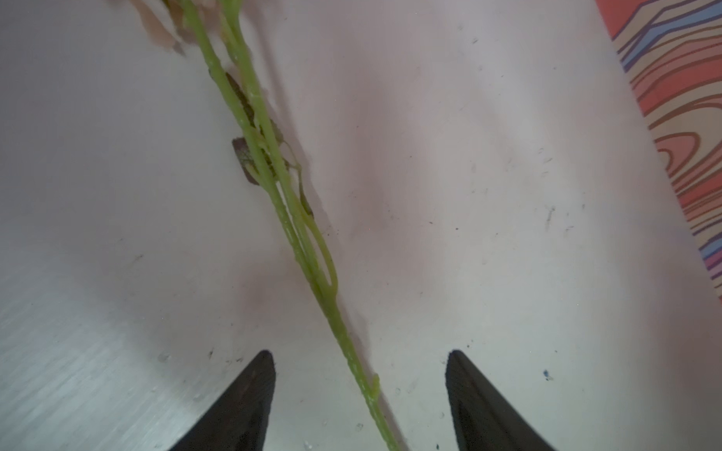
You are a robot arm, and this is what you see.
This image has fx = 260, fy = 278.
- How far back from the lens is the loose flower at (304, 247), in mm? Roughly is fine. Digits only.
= 120
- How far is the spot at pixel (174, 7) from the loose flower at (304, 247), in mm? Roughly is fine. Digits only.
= 106
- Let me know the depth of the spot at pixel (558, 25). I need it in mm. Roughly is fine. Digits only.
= 228
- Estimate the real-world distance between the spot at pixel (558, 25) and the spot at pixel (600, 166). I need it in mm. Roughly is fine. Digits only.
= 127
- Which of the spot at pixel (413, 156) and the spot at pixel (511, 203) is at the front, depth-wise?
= spot at pixel (413, 156)
